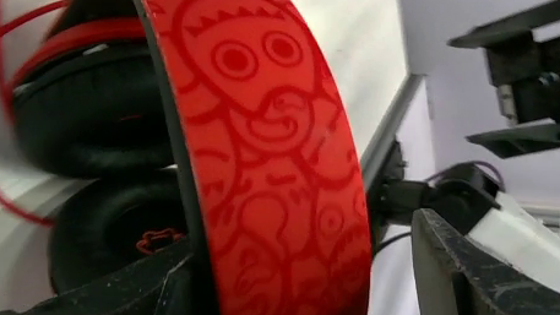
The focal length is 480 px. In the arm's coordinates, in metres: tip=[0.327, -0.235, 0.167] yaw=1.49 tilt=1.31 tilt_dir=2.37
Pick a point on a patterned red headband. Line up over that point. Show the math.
Patterned red headband: pixel (271, 147)
Where the gripper would land: (25, 196)
Gap right in the image ≈ -0.057 m, after correcting for the viewing angle (in raw pixels, the point is right of the landing spot)
Gap up in the image ≈ 0.021 m
Image right, in the arm's axes = (cos(yaw), sin(yaw)) = (cos(1.49), sin(1.49)) = (0.081, 0.997)
Image up, in the arm's axes = (-sin(yaw), cos(yaw)) = (-0.997, 0.081)
Move = gap right * image right + gap up * image up = -0.057 * (0.081, 0.997) + 0.021 * (-0.997, 0.081) = (-0.026, -0.055) m
Target = tip + move = (0.327, -0.235) + (-0.026, -0.055) = (0.301, -0.290) m
Length of the move = sqrt((-0.026)^2 + (-0.055)^2) = 0.061 m
Lined up before moving (within 0.02 m)? 0.061 >= 0.02, so no
